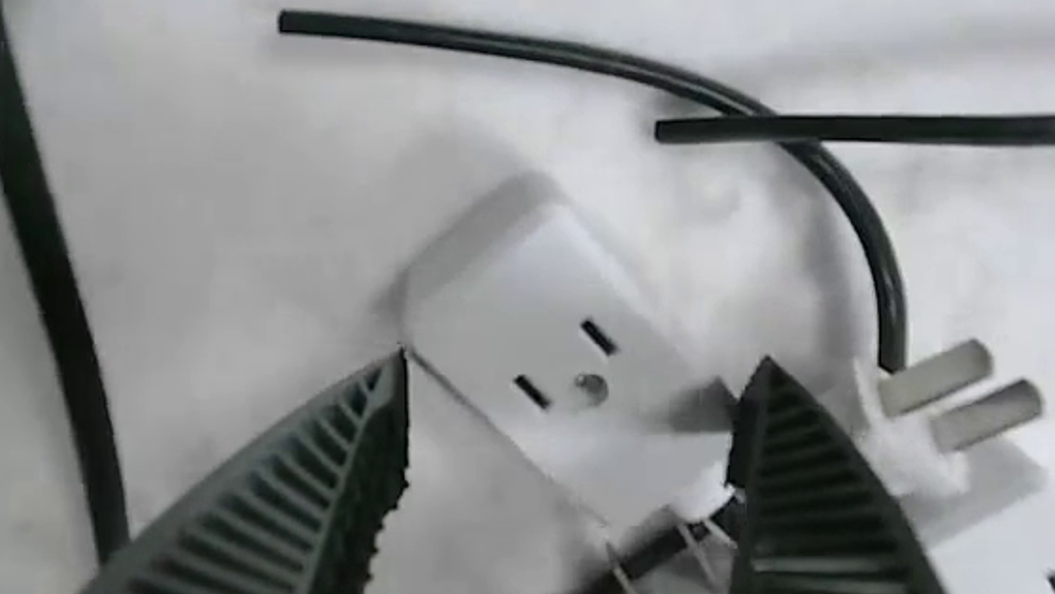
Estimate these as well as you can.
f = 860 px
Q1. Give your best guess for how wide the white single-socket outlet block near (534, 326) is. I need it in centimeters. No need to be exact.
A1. 3 cm

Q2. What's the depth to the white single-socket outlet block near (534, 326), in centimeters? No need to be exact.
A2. 12 cm

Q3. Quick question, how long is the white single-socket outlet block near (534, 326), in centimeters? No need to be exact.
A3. 5 cm

